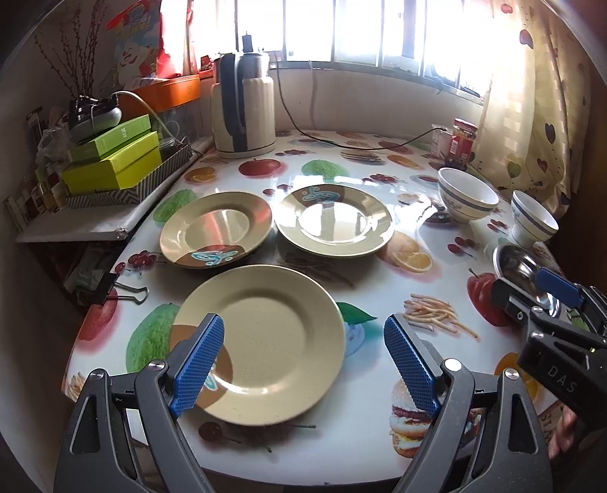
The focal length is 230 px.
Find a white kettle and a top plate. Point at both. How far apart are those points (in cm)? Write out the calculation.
White kettle: pixel (245, 132), depth ~ 42.8 cm
Top plate: pixel (329, 220), depth ~ 29.1 cm
Offset across the image ~ 25.9 cm
Depth offset = 42.8 - 29.1 = 13.7 cm
Distance = sqrt(offset across the image**2 + depth offset**2) = sqrt(25.9**2 + 13.7**2) = 29.3 cm
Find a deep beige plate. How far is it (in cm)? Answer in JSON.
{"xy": [281, 355], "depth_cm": 17.7}
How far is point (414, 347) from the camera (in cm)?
8.1
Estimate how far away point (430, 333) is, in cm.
18.7
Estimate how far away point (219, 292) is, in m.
0.212
